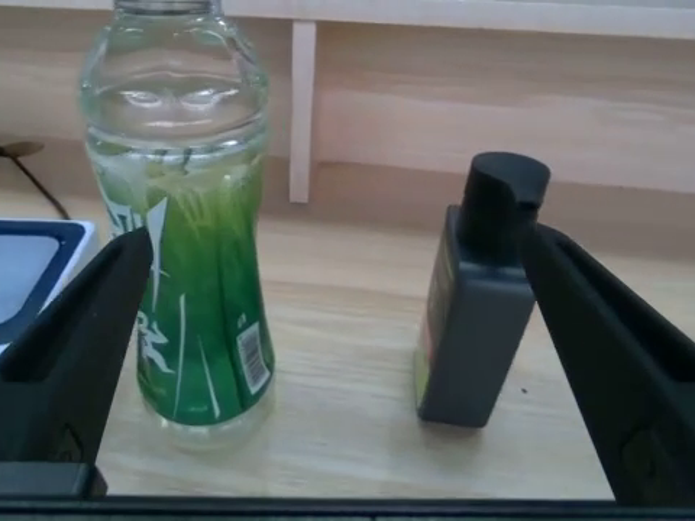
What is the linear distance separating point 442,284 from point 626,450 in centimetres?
14.4

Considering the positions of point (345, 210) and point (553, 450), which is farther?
point (345, 210)

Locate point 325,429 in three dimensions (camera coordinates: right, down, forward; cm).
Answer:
(-1.3, 9.0, 25.2)

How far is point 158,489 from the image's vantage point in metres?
0.216

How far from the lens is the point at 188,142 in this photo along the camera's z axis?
0.484 feet

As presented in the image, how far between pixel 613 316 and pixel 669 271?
0.365 meters

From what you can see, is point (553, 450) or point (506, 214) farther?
point (553, 450)

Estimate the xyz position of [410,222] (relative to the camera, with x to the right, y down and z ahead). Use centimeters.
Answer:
(5.4, -3.4, 42.9)

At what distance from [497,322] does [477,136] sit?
0.335 meters

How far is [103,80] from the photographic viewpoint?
0.142 metres

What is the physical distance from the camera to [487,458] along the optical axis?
0.248 meters

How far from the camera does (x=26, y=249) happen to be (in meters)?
0.249

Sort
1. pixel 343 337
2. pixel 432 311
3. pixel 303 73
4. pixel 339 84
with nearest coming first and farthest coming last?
1. pixel 432 311
2. pixel 343 337
3. pixel 303 73
4. pixel 339 84

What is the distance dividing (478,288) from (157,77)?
0.471 feet

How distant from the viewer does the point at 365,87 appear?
1.592 feet

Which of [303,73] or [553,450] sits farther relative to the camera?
[303,73]

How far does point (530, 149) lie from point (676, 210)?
0.144m

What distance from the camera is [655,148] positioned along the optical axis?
1.607 feet

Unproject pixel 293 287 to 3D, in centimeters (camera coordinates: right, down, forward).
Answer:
(-4.0, 2.0, 34.5)

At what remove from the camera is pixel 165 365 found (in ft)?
0.670

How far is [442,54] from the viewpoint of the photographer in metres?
0.462

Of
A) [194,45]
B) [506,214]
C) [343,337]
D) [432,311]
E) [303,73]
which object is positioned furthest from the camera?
[303,73]

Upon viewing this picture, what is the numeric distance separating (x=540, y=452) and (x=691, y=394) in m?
0.198
